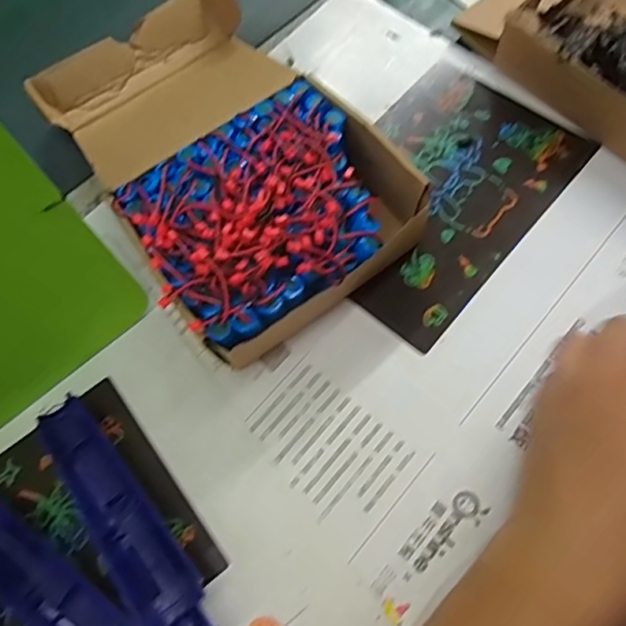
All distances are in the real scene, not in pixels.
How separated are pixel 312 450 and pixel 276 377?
53 mm

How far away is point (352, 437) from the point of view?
0.351 metres

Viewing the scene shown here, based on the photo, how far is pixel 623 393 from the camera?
235mm

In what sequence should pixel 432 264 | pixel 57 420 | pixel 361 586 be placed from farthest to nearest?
pixel 432 264, pixel 57 420, pixel 361 586

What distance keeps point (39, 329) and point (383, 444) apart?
506 mm

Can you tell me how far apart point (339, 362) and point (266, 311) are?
66mm

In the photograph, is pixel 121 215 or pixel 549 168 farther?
pixel 549 168

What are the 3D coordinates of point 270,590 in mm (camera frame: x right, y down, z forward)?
(-24, 156, 319)

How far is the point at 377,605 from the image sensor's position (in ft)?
1.016

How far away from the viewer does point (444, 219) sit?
1.331 feet

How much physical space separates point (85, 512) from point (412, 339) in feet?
0.741

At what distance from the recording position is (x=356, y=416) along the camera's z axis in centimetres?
35.6

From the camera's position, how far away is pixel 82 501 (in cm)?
33.2

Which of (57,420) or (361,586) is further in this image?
(57,420)

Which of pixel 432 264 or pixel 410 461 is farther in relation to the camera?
pixel 432 264

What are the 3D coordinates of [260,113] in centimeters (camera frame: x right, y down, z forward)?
(-3.6, -13.7, 38.7)

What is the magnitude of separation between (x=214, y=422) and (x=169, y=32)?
333 millimetres

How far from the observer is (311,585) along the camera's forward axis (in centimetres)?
31.7

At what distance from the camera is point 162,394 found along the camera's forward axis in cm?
37.0

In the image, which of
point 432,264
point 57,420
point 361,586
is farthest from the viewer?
point 432,264

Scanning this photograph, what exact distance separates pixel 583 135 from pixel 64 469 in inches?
16.77

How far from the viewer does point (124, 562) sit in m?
0.321

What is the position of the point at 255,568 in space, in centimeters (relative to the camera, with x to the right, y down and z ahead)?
(-3.3, 14.6, 32.4)
